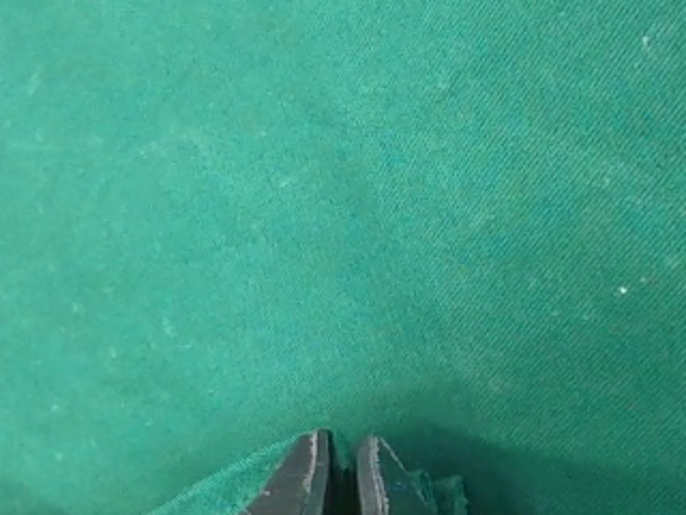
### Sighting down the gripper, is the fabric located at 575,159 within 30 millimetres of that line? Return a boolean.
false

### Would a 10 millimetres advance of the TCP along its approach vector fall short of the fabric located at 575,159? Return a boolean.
true

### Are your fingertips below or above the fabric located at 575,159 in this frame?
below

